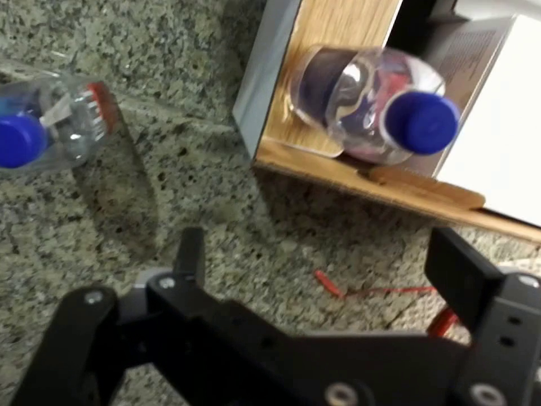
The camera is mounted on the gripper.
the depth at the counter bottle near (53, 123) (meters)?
Around 0.256 meters.
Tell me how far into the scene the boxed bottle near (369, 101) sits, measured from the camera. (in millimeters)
It's 236 millimeters away.
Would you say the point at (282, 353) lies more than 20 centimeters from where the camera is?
No
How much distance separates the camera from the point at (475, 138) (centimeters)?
34.2 centimeters, roughly.
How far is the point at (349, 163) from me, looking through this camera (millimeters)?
It's about 395 millimeters away.
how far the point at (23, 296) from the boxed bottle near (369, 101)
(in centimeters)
The distance is about 41.8 centimeters.
